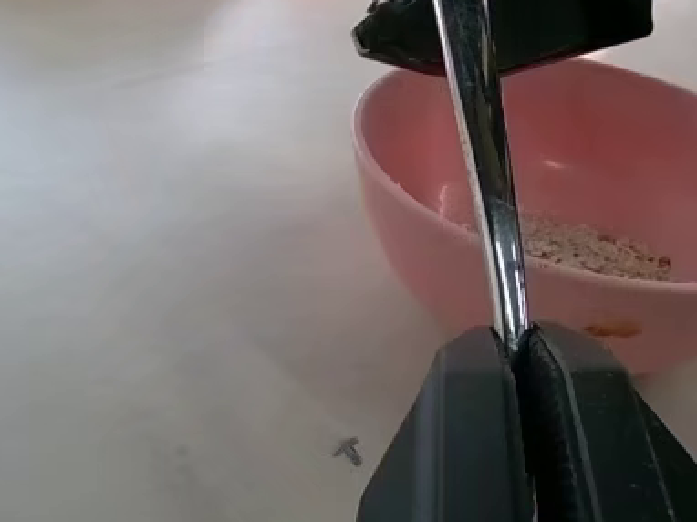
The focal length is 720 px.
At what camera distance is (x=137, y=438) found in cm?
17.3

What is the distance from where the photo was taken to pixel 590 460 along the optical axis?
0.06m

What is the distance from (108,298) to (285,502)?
0.09 metres

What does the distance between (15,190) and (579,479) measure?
0.777 feet

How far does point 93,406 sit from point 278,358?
46mm

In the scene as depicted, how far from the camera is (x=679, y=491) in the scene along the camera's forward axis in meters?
0.06

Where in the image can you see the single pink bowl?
(584, 232)

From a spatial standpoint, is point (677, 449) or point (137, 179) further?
point (137, 179)

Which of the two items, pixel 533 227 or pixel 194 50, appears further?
pixel 194 50

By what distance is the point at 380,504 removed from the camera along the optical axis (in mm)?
64

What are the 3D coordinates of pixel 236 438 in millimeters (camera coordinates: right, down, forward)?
(-26, 42, 175)

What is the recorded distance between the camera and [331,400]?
186 mm

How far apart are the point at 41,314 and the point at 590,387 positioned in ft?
0.57

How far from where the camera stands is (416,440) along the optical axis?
68 millimetres

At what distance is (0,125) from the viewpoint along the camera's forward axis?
291 mm

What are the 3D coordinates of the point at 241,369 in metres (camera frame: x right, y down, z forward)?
(-0.027, 0.029, 0.194)

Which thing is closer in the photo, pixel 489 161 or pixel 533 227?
pixel 489 161

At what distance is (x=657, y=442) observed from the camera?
0.213 ft
